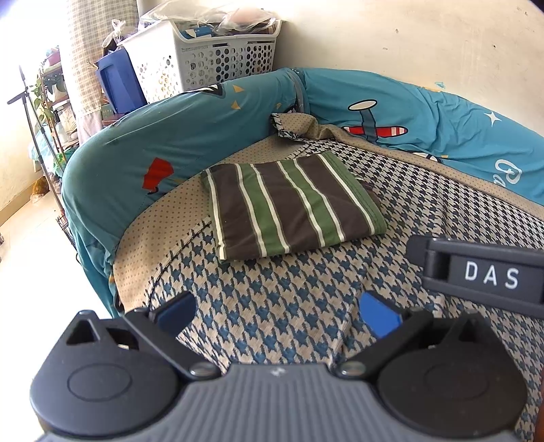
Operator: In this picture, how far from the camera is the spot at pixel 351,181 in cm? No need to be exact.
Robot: approx. 39 cm
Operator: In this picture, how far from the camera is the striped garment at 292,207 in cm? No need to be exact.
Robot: approx. 35 cm
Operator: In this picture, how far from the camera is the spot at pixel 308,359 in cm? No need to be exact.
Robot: approx. 23 cm
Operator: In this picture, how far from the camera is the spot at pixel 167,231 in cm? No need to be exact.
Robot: approx. 34 cm
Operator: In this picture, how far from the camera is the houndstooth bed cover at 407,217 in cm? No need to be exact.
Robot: approx. 38 cm
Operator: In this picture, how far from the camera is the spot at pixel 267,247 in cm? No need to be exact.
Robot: approx. 31 cm
